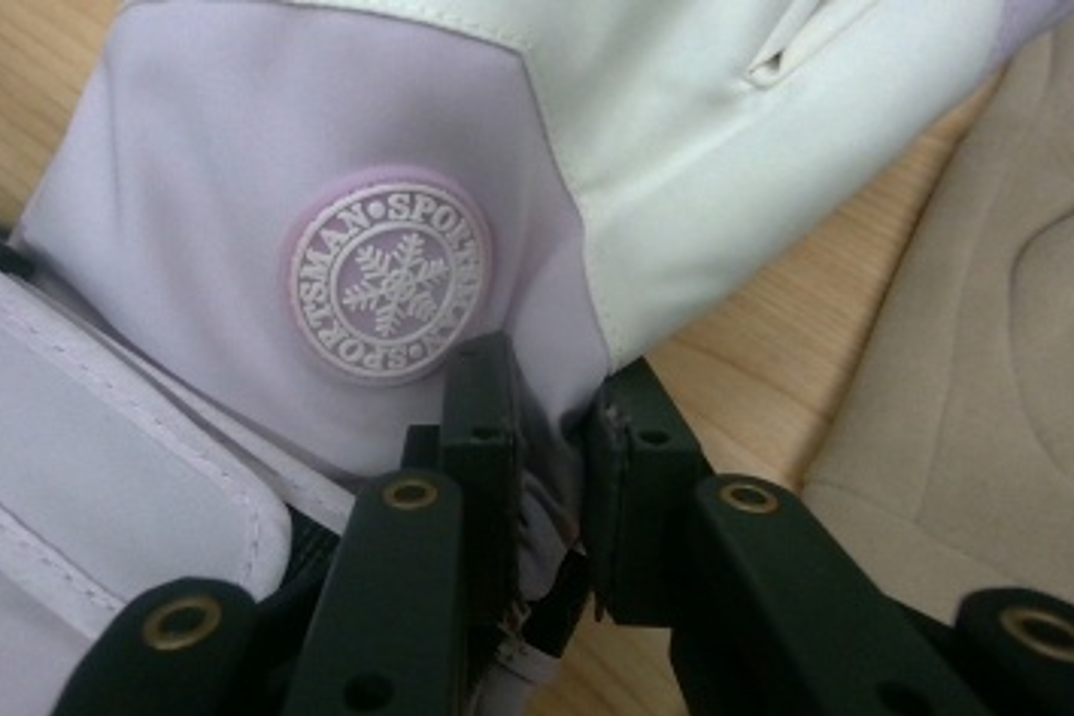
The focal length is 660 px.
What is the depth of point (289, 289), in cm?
8.0
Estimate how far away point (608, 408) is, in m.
0.083
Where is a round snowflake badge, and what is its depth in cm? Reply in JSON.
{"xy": [389, 268], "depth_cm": 8.2}
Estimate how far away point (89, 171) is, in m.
0.079
